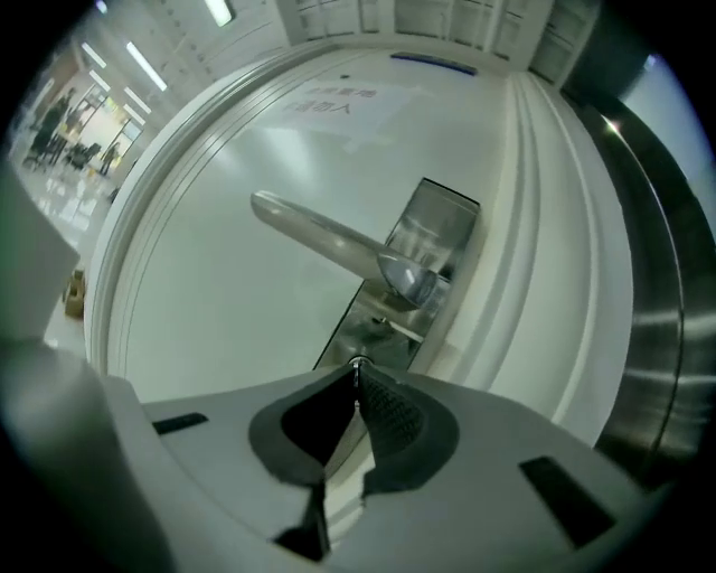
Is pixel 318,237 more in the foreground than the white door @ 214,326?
yes

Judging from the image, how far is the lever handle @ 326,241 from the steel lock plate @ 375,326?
7.8 centimetres

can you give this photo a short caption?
gripper in front of a door handle

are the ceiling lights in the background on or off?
switched on

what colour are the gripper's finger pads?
the pads are black or dark grey.

